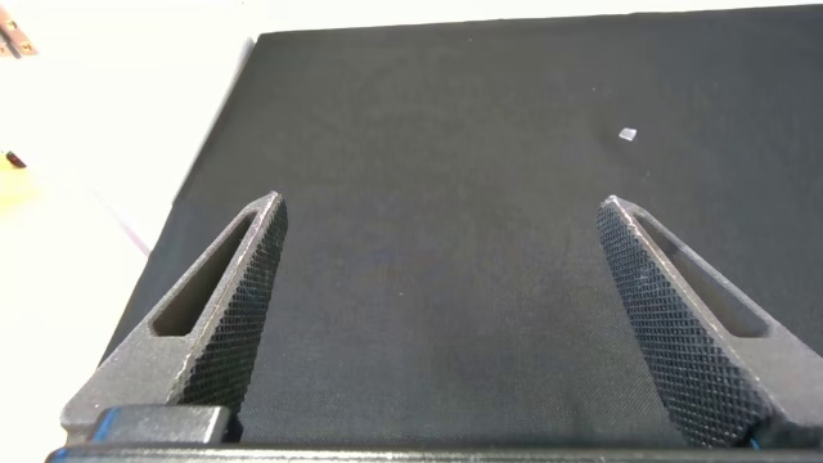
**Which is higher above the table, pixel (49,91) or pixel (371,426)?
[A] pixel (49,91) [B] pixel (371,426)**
[A] pixel (49,91)

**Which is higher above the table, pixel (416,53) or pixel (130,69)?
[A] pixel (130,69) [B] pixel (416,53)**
[A] pixel (130,69)

